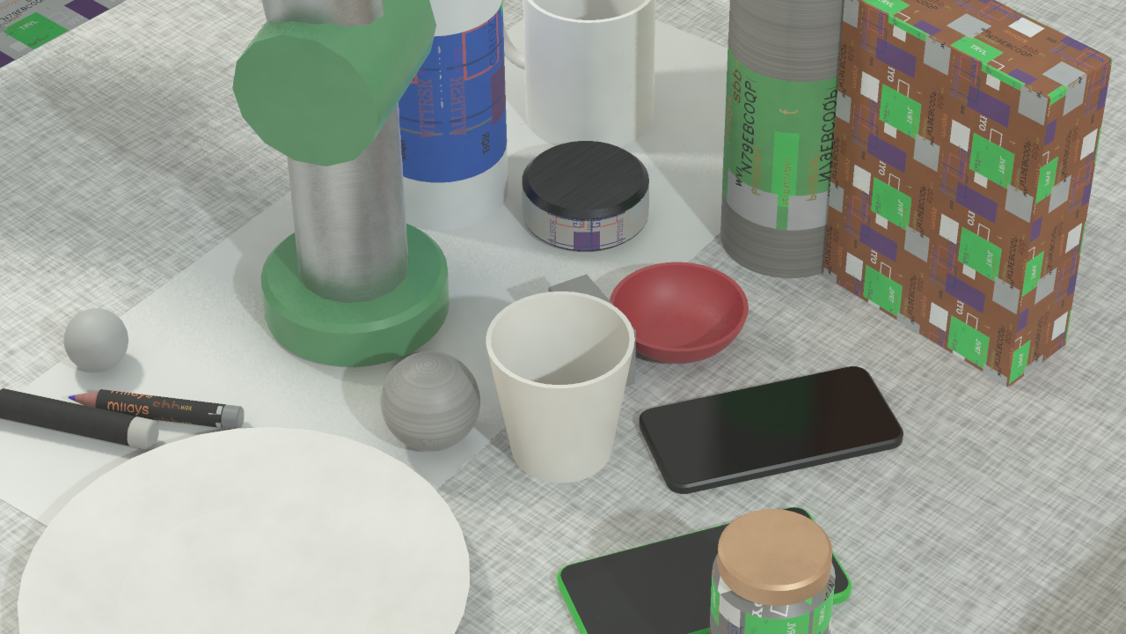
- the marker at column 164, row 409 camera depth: 1.48 m
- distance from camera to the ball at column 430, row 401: 1.42 m
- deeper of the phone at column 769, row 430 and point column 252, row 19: point column 252, row 19
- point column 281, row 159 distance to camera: 1.69 m
